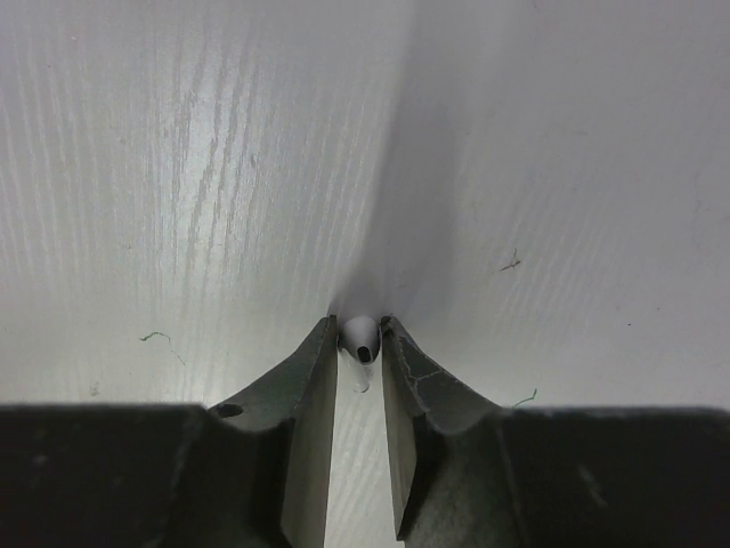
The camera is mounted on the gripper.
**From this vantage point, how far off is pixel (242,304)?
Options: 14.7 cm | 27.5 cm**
14.7 cm

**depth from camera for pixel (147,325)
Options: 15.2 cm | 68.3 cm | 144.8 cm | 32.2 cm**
15.2 cm

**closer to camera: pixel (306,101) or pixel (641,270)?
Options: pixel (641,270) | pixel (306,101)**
pixel (306,101)

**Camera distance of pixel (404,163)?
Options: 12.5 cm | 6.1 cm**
12.5 cm

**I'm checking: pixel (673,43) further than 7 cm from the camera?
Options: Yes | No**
Yes

